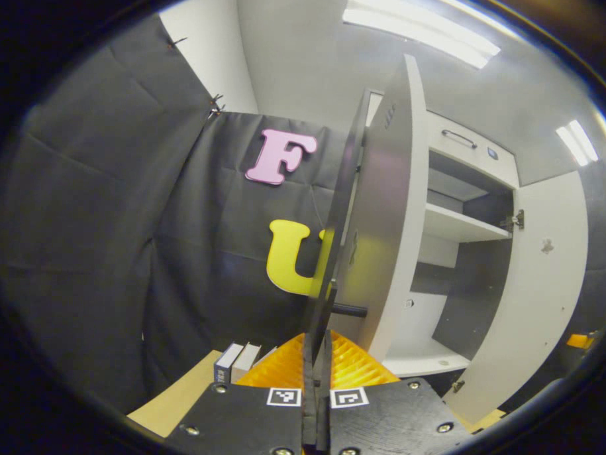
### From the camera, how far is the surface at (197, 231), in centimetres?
Roughly 79.2 cm

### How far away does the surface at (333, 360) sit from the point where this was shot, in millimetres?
Roughly 99 mm

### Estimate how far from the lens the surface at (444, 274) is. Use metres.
Roughly 0.619 m

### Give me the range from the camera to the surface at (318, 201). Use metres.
Roughly 0.904 m

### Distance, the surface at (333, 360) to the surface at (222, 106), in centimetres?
Roughly 137.8 cm

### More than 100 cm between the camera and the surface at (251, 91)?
Yes

